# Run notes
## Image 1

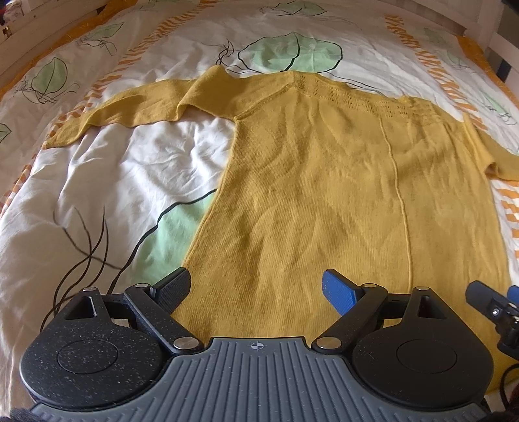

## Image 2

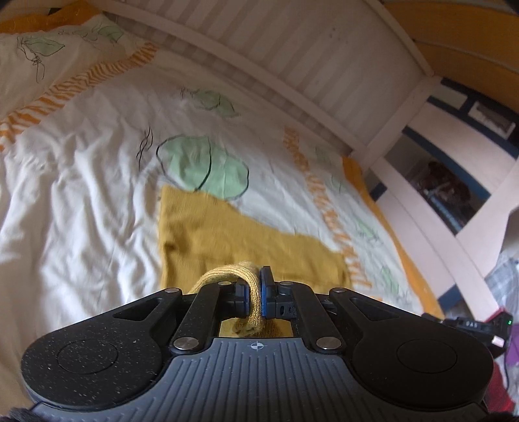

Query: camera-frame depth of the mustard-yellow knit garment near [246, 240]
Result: 0.403 m
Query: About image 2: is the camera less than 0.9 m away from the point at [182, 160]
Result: yes
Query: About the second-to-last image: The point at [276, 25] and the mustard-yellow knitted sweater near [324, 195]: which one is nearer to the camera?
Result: the mustard-yellow knitted sweater near [324, 195]
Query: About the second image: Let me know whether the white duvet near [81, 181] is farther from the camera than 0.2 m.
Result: yes
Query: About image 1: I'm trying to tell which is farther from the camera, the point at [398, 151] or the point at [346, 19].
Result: the point at [346, 19]
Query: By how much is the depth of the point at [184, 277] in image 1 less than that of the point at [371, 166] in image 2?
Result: 1.194 m
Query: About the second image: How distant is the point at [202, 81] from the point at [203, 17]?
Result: 0.350 m
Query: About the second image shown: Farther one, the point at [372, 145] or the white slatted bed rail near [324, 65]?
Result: the point at [372, 145]
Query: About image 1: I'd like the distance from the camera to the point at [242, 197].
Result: 0.232 m
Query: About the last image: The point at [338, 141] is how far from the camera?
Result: 1.352 m
